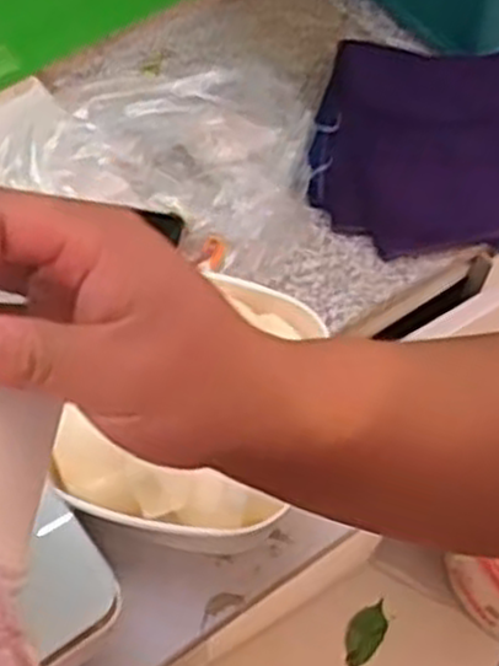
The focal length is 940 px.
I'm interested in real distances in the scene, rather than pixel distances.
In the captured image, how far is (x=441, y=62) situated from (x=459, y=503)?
0.500 m

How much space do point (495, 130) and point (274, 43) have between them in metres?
0.219

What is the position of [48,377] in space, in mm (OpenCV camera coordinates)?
(-59, 13, 273)

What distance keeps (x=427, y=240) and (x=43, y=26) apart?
2.778 feet

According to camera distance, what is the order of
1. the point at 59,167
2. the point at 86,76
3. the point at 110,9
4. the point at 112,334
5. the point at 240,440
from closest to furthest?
the point at 112,334
the point at 240,440
the point at 59,167
the point at 86,76
the point at 110,9

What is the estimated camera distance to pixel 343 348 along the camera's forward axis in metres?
0.333

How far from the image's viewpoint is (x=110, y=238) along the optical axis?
0.275 metres

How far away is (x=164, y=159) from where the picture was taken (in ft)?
2.487

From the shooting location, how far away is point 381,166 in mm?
721

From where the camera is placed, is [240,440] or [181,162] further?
[181,162]

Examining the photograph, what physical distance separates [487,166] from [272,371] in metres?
0.468

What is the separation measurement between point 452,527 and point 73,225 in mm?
204

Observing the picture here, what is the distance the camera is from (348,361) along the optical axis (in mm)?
327

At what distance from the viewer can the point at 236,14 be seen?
879 millimetres

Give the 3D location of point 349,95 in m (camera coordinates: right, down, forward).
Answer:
(0.077, -0.184, 0.752)

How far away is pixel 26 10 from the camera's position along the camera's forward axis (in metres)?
1.307

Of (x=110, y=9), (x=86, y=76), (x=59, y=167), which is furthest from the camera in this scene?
(x=110, y=9)

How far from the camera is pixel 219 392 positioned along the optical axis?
0.943 ft

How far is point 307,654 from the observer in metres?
1.366

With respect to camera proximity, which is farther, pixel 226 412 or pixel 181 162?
pixel 181 162

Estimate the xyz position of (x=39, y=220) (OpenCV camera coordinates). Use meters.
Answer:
(-0.060, -0.032, 0.269)

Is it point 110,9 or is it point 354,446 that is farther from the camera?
point 110,9
